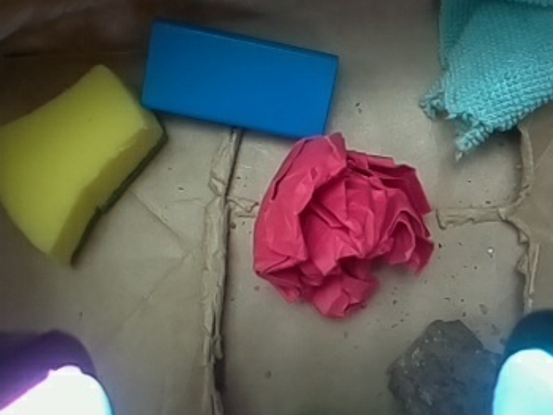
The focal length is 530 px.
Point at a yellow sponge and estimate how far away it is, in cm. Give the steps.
Location: (61, 160)
Edge pixels: (12, 216), (133, 95)
Span in pixels = √((133 − 12)² + (216 − 95)²) = 171 px
Physical span ≈ 5.4 cm
Distance = focal length × physical span / span in pixels = 530 × 5.4 / 171 = 16.7 cm
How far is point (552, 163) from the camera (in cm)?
17.4
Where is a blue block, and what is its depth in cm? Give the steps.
Location: (213, 76)
Edge pixels: (148, 63), (330, 99)
Span in pixels = √((330 − 148)² + (99 − 63)²) = 186 px
Physical span ≈ 5.9 cm
Distance = focal length × physical span / span in pixels = 530 × 5.9 / 186 = 16.8 cm
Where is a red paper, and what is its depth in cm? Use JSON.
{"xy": [343, 211], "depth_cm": 13.7}
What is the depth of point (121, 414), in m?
0.176
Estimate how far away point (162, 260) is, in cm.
18.3
